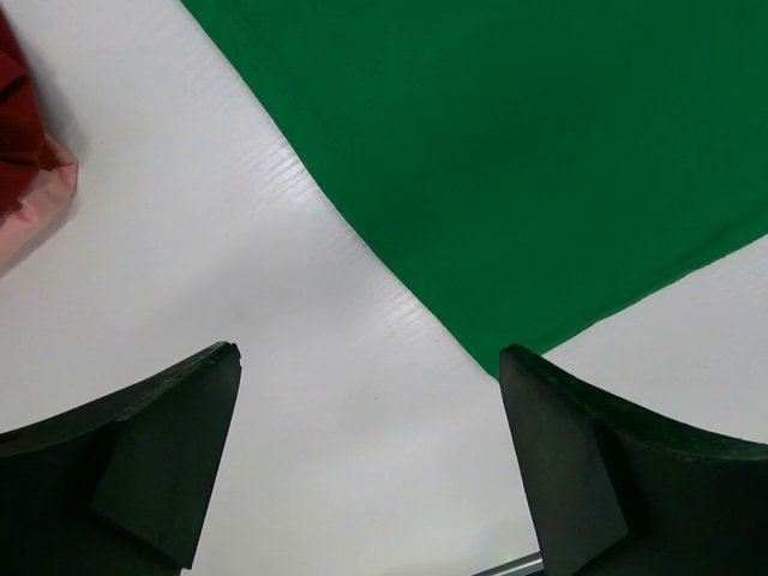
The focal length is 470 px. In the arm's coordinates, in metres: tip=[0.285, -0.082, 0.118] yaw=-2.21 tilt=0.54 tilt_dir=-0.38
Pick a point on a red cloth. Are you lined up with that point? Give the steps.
Red cloth: pixel (22, 135)
Spot straight below the gripper: (405, 253)
Offset right in the picture ≈ -0.179 m
Offset up in the picture ≈ 0.061 m
Picture right, in the arm's axes = (cos(yaw), sin(yaw)) = (cos(-2.21), sin(-2.21)) = (-0.597, -0.803)
Picture up, in the arm's axes = (-sin(yaw), cos(yaw)) = (0.803, -0.597)
Move = offset right * picture right + offset up * picture up = -0.179 * (-0.597, -0.803) + 0.061 * (0.803, -0.597) = (0.156, 0.107) m
Goal = tip + move = (0.285, -0.082) + (0.156, 0.107) = (0.441, 0.025) m
Distance to move = sqrt(0.156^2 + 0.107^2) = 0.189 m
Lined up (within 0.02 m)? 0.189 >= 0.02, so no
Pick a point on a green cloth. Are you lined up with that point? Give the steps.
Green cloth: pixel (540, 159)
Spot straight below the gripper: (405, 253)
Offset right in the picture ≈ 0.064 m
Offset up in the picture ≈ 0.049 m
Picture right, in the arm's axes = (cos(yaw), sin(yaw)) = (cos(-2.21), sin(-2.21)) = (-0.597, -0.803)
Picture up, in the arm's axes = (-sin(yaw), cos(yaw)) = (0.803, -0.597)
Move = offset right * picture right + offset up * picture up = 0.064 * (-0.597, -0.803) + 0.049 * (0.803, -0.597) = (0.001, -0.081) m
Goal = tip + move = (0.285, -0.082) + (0.001, -0.081) = (0.286, -0.163) m
Distance to move = sqrt(0.001^2 + (-0.081)^2) = 0.081 m
Lined up (within 0.02 m)? 0.081 >= 0.02, so no
